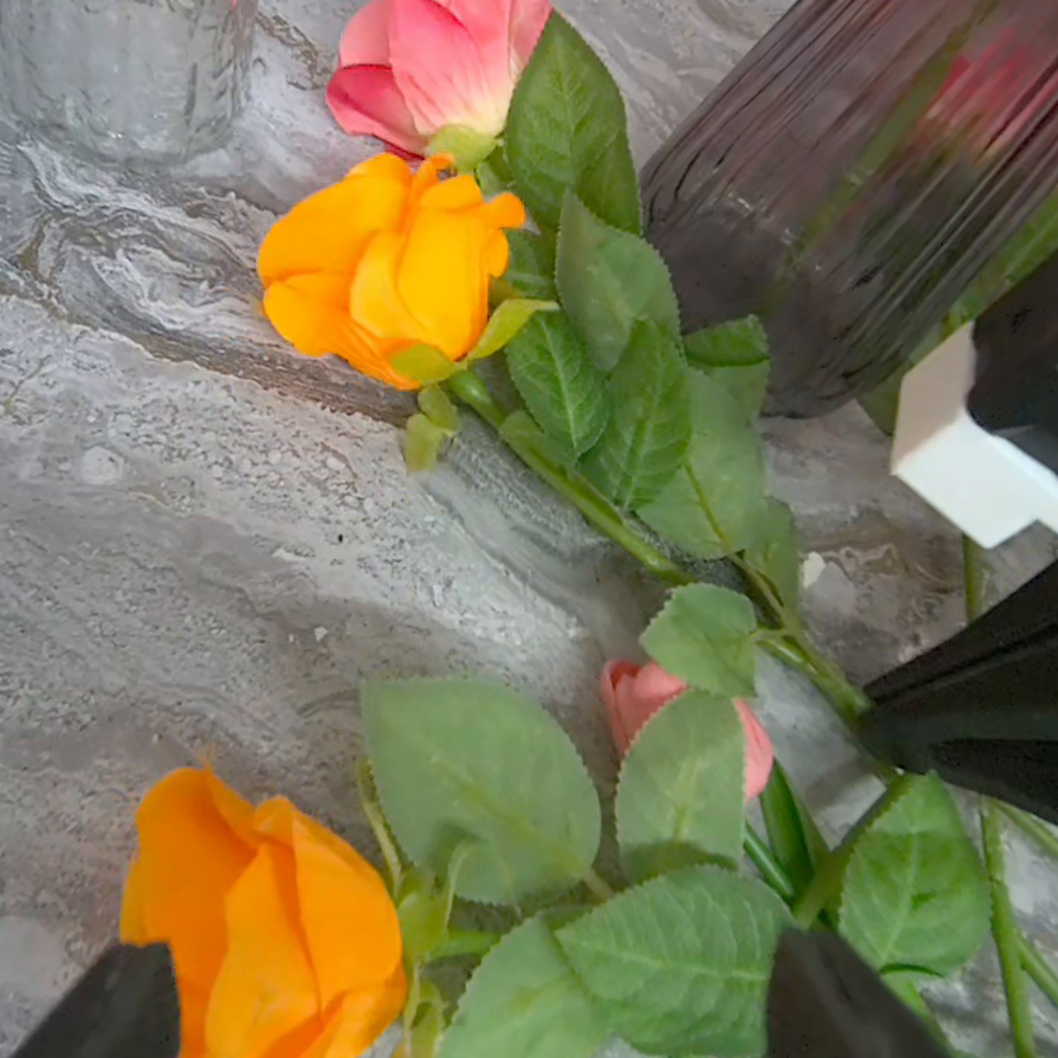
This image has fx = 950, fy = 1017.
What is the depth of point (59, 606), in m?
0.228
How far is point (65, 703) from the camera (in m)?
0.220
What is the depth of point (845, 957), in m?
0.086
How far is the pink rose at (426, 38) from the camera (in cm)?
28.2
